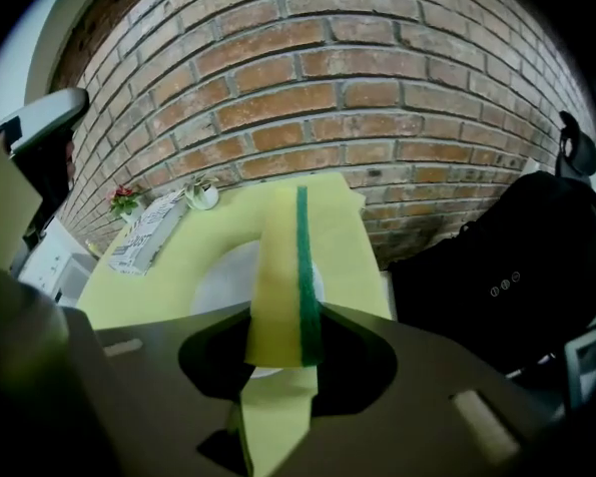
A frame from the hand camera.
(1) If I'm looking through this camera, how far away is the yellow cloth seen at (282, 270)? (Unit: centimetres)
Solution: 9.8 centimetres.
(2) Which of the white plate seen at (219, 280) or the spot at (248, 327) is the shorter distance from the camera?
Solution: The spot at (248, 327).
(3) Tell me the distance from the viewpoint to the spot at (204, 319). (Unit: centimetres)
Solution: 6.2 centimetres.
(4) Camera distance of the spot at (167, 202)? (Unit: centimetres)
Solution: 31.3 centimetres.
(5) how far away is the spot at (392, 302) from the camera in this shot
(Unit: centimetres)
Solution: 37.9 centimetres.
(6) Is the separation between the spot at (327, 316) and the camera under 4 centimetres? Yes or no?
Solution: No.
